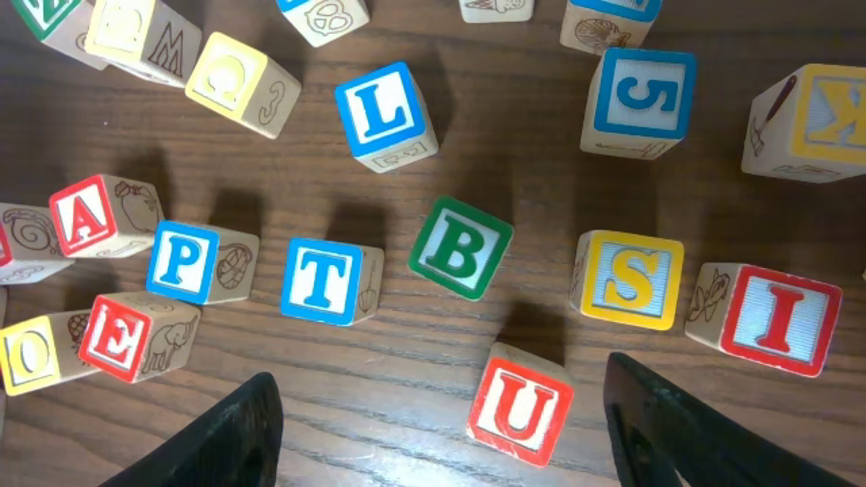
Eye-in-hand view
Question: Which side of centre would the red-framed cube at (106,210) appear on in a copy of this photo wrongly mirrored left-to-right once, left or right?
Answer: Right.

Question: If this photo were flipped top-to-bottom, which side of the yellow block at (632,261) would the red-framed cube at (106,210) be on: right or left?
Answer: Left.

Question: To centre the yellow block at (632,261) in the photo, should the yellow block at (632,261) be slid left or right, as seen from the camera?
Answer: Left.

